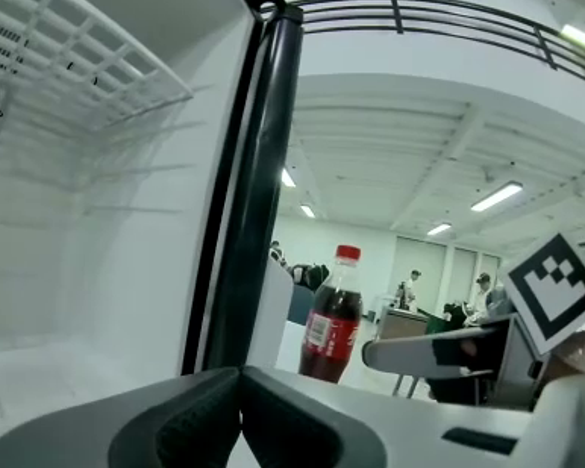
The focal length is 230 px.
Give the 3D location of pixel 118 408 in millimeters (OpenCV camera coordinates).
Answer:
(-55, 58, 48)

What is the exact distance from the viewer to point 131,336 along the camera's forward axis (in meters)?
0.16

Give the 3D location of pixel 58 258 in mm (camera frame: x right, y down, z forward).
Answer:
(-285, 22, 190)

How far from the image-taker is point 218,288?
6.58 inches

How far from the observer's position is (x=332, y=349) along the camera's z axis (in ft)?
0.79

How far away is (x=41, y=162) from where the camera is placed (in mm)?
164

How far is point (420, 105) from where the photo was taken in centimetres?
193.5

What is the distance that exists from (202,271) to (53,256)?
0.711 ft

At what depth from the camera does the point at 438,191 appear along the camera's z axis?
3.65 meters

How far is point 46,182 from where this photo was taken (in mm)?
172

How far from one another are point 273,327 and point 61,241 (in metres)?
0.28

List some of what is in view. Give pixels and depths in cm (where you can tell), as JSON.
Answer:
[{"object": "bottle", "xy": [331, 317], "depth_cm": 24.8}, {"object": "wire shelf", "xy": [46, 15]}]

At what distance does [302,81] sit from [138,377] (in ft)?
6.95

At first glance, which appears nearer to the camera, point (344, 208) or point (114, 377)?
point (114, 377)

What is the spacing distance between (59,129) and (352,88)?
201.8 centimetres

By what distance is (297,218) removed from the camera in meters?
5.21

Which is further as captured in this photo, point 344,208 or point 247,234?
point 344,208

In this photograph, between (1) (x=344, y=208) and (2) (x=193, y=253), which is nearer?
(2) (x=193, y=253)
